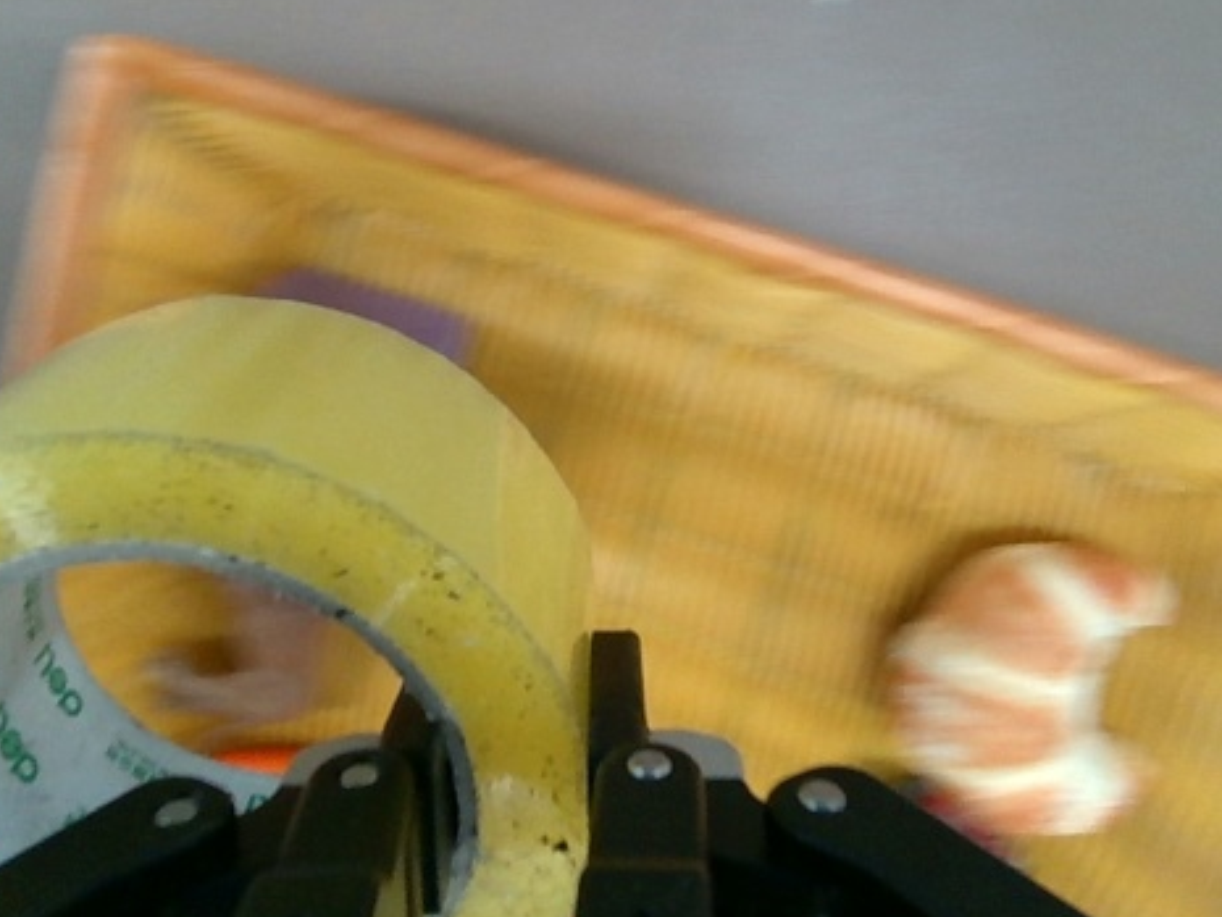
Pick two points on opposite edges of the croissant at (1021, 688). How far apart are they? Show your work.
Actual span ≈ 9.2 cm
Edge pixels: (996, 834), (1047, 544)
Span in the image = √((1047 - 996)² + (834 - 544)²) = 294 px
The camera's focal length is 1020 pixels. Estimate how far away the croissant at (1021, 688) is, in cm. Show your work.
Depth = focal length × actual span / span in the image = 1020 × 9.2 / 294 = 31.9 cm
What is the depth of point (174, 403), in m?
0.119
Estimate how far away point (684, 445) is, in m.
0.337
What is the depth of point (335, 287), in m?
0.328
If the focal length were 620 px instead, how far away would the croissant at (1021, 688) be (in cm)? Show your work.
Depth = focal length × actual span / span in the image = 620 × 9.2 / 294 = 19.4 cm
